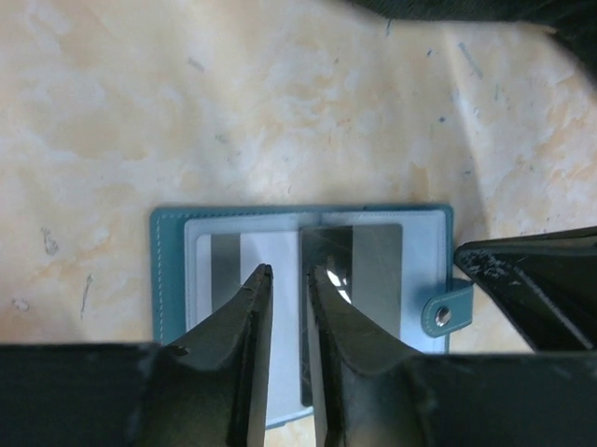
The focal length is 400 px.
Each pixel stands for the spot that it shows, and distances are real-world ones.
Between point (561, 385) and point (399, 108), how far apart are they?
0.19 m

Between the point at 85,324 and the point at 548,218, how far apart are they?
0.890 feet

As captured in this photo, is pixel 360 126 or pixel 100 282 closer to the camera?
pixel 100 282

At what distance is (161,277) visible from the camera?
167 mm

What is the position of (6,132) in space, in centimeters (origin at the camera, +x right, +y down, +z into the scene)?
(-10.6, -3.3, 14.2)

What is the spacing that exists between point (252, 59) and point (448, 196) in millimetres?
129

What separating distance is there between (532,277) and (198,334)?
0.17m

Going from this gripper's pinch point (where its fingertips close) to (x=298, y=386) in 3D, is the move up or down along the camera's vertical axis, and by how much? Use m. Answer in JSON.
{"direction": "down", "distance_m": 0.059}

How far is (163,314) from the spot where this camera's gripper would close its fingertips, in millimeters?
60

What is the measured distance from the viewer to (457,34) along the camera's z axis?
0.22 metres

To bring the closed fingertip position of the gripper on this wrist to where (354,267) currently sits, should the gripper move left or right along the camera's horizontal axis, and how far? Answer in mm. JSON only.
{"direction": "right", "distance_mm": 30}

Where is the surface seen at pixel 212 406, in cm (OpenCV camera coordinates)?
(-1.3, 2.8, 6.1)

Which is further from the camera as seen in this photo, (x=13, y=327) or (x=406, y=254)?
(x=406, y=254)

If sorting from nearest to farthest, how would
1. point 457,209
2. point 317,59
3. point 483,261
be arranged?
point 317,59 → point 483,261 → point 457,209

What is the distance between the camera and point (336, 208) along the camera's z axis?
0.20 m

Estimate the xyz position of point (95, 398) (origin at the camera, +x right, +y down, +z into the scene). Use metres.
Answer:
(-0.017, 0.014, 0.032)

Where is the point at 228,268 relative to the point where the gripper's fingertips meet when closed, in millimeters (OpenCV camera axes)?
(-28, 1, 28)

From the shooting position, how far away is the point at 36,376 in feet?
0.10

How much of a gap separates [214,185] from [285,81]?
58 mm

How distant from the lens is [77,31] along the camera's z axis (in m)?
0.15

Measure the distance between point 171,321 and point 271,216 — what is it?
6.3 cm

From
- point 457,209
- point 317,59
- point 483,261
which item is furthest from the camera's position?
point 457,209

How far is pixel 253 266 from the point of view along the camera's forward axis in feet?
0.60

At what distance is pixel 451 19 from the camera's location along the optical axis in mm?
191

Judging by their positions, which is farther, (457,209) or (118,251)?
(457,209)

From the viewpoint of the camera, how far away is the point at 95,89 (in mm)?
152

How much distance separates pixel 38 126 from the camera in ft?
0.48
